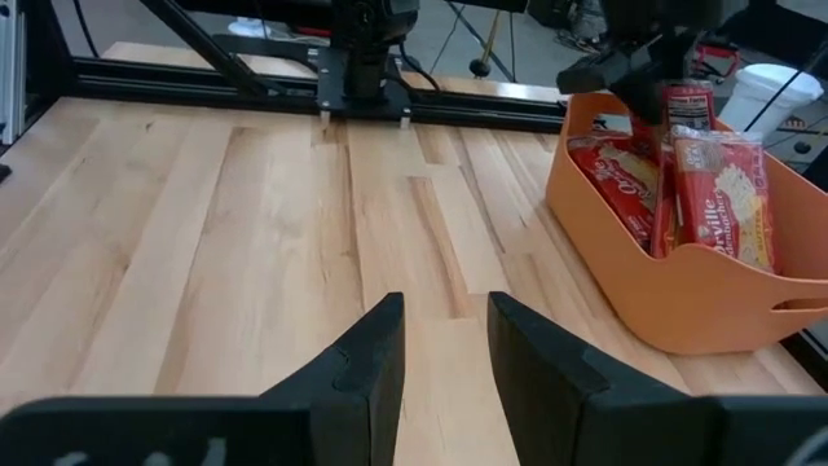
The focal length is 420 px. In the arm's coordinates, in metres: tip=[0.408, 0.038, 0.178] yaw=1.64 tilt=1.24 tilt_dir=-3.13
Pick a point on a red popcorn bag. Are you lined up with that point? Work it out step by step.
Red popcorn bag: pixel (726, 219)
Spot straight below the gripper: below the image
Error right in the image ≈ 0.264 m
Error up in the image ≈ 0.198 m
Image right, in the arm's axes = (cos(yaw), sin(yaw)) = (cos(1.64), sin(1.64)) = (-0.069, 0.998)
Image up, in the arm's axes = (-sin(yaw), cos(yaw)) = (-0.998, -0.069)
Move = error right × image right + error up × image up = 0.264 × (-0.069, 0.998) + 0.198 × (-0.998, -0.069) = (-0.216, 0.250) m
Target = tip + move = (0.408, 0.038) + (-0.216, 0.250) = (0.192, 0.288) m
Distance to move = √((-0.216)² + 0.250²) = 0.330 m
Lined up (within 0.02 m)? 0.330 ≥ 0.02, so no
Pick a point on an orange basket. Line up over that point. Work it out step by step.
Orange basket: pixel (694, 299)
Spot straight below the gripper: below the image
Error right in the image ≈ 0.214 m
Error up in the image ≈ 0.129 m
Image right, in the arm's axes = (cos(yaw), sin(yaw)) = (cos(1.64), sin(1.64)) = (-0.069, 0.998)
Image up, in the arm's axes = (-sin(yaw), cos(yaw)) = (-0.998, -0.069)
Move = error right × image right + error up × image up = 0.214 × (-0.069, 0.998) + 0.129 × (-0.998, -0.069) = (-0.144, 0.205) m
Target = tip + move = (0.408, 0.038) + (-0.144, 0.205) = (0.264, 0.243) m
Distance to move = √((-0.144)² + 0.205²) = 0.251 m
Lined up already (within 0.02 m)? 0.251 ≥ 0.02, so no
